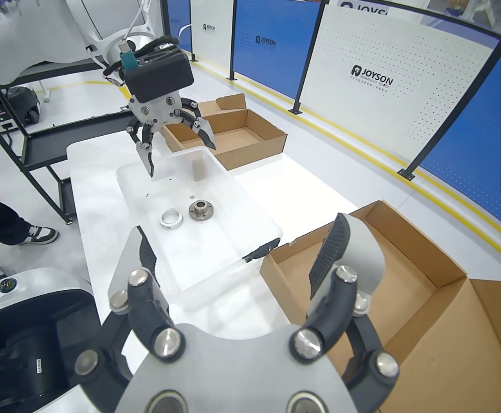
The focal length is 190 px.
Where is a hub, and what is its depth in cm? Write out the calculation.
Pixel: (200, 209)
Edge pixels: (188, 210), (213, 210)
Size in pixels = 213 - 188 = 25 px
Physical size ≈ 5.6 cm
Depth = focal length × physical size / size in pixels = 190 × 5.6 / 25 = 42.6 cm
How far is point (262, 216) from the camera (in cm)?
33.3
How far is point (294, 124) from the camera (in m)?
2.222
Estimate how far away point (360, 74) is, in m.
1.659
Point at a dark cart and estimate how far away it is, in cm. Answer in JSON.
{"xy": [44, 148], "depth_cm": 100.9}
